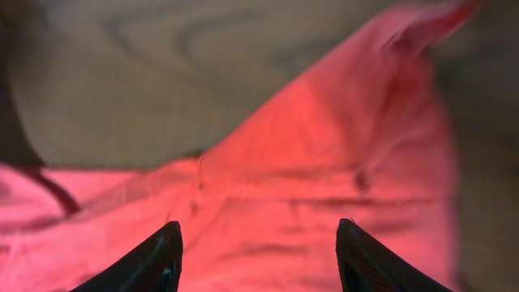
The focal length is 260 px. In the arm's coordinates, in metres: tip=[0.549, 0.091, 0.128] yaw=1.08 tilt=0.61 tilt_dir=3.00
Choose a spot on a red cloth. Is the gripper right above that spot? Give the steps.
Red cloth: at (339, 153)
Spot straight below the gripper: (293, 208)
Gap right in the picture ≈ 0.038 m
Gap up in the picture ≈ 0.044 m
Picture right, in the arm's axes = (cos(yaw), sin(yaw)) = (cos(1.08), sin(1.08)) = (0.471, 0.882)
Picture up, in the arm's axes = (-sin(yaw), cos(yaw)) = (-0.882, 0.471)
Move = gap right × picture right + gap up × picture up = 0.038 × (0.471, 0.882) + 0.044 × (-0.882, 0.471) = (-0.021, 0.054) m
Goal = tip + move = (0.549, 0.091) + (-0.021, 0.054) = (0.528, 0.145) m
Length of the move = √((-0.021)² + 0.054²) = 0.058 m
Lined up (within 0.02 m)? 0.058 ≥ 0.02, so no
